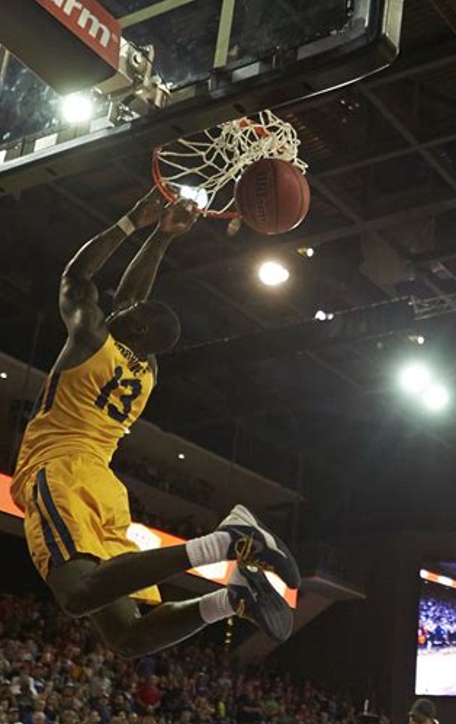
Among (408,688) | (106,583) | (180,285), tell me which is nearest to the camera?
(106,583)

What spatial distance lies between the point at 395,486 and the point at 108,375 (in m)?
22.1

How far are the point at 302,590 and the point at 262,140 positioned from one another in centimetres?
2002

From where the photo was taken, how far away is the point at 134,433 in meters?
22.3

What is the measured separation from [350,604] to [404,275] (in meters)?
13.9

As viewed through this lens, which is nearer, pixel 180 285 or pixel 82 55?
pixel 82 55

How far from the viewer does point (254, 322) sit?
1750cm

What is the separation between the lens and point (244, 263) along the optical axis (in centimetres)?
1476

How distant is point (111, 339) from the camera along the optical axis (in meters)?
5.00

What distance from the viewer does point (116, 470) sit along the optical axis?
2177cm

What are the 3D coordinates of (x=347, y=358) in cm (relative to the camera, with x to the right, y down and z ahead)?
(199, -6, 1842)

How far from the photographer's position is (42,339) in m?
19.2

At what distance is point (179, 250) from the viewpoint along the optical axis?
49.7 ft

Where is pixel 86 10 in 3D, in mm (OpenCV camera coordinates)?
(-550, -1363, 4393)

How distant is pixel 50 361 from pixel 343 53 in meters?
15.6

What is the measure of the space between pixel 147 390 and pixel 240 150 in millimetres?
1968

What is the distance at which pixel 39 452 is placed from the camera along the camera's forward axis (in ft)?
15.9

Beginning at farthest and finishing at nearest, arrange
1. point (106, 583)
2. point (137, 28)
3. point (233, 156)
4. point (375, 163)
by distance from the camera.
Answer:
1. point (375, 163)
2. point (233, 156)
3. point (137, 28)
4. point (106, 583)

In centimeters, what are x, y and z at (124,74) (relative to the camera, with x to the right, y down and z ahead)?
(-43, -120, 472)

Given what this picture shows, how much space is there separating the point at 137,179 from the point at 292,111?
88.7 inches

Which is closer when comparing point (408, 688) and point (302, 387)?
point (302, 387)

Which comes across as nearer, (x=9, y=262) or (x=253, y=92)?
(x=253, y=92)

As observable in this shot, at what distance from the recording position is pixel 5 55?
220 inches
